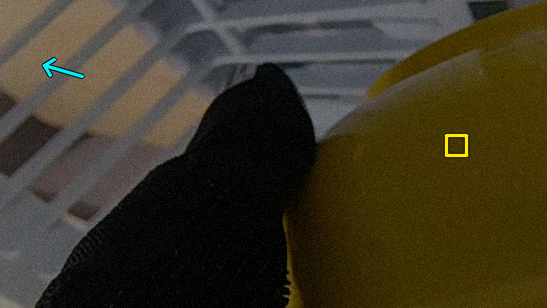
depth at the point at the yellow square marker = 8.8 cm
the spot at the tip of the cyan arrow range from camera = 65.5 cm
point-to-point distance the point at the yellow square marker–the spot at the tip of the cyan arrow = 63.8 cm
